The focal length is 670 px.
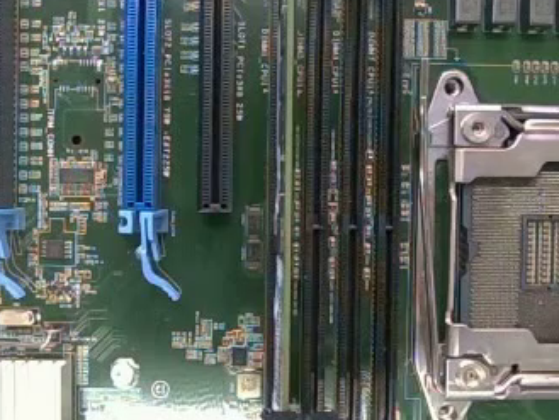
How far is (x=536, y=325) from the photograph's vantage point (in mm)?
191

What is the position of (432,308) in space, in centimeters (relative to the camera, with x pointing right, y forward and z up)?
(4.3, 19.0, -2.8)

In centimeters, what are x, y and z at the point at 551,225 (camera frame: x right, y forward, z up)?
(7.8, 19.1, -0.4)

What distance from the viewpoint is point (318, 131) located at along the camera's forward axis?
0.190m

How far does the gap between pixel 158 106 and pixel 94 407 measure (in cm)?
8.7

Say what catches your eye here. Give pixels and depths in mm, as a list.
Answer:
- memory slot bank (337, 174): 191 mm
- ram (284, 165): 186 mm
- motherboard (175, 317): 190 mm
- empty CPU socket (553, 252): 191 mm

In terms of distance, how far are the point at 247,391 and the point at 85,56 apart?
0.106 meters

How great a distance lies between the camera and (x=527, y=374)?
0.622 feet

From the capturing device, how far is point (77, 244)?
0.621ft

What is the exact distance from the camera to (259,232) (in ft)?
0.627

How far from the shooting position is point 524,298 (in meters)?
0.191

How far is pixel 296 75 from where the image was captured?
0.622ft

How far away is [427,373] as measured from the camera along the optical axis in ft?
0.627

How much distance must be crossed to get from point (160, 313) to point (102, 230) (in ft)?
0.094

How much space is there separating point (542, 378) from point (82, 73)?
0.514ft
